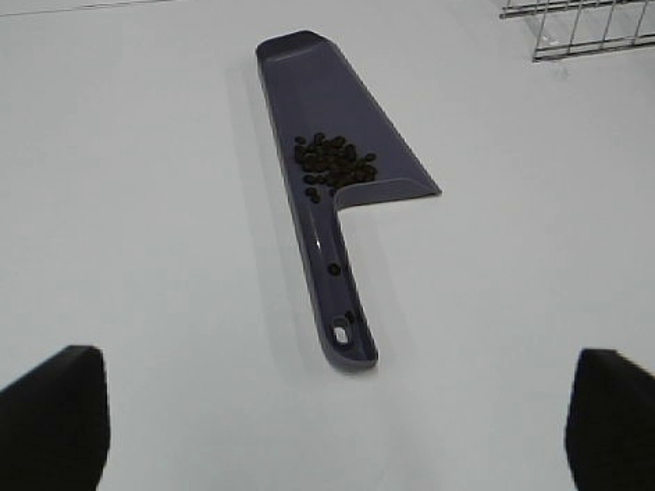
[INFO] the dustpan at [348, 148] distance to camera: 53 cm
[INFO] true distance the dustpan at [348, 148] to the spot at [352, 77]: 9 cm
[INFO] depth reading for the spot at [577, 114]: 58 cm
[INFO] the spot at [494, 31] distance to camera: 65 cm
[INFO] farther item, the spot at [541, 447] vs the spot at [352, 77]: The spot at [352, 77]
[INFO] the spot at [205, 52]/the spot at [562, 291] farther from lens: The spot at [205, 52]
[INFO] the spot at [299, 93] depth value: 58 cm
